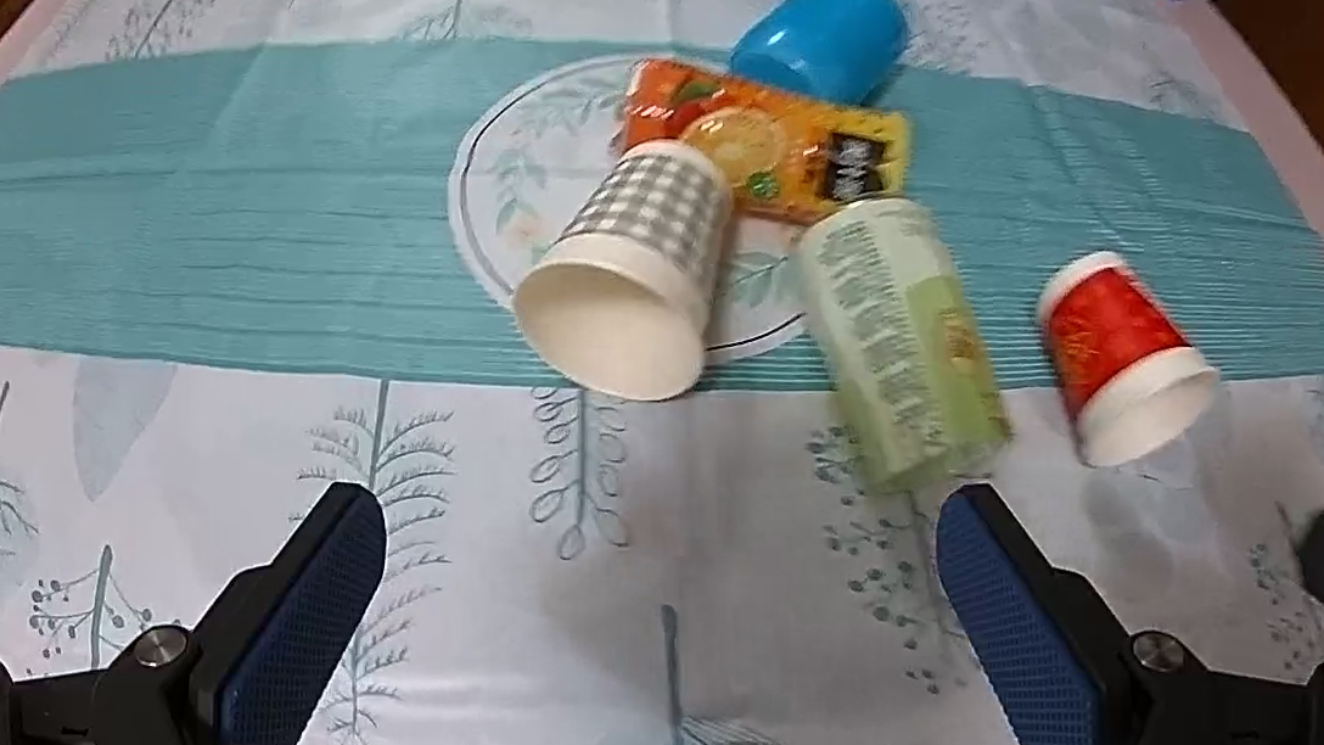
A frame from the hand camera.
What's farther from the viewpoint: the orange snack packet at (x=795, y=161) or the blue cup at (x=829, y=39)?
The blue cup

The grey checked paper cup at (x=612, y=303), length end to end?
Around 10.1 centimeters

Can you tell whether the grey checked paper cup at (x=612, y=303) is broader than 9 centimeters? (yes/no)
No

Based on this photo, what's the distance between the blue cup at (x=829, y=39) and the red paper cup at (x=1133, y=375)?
Around 22.0 centimeters

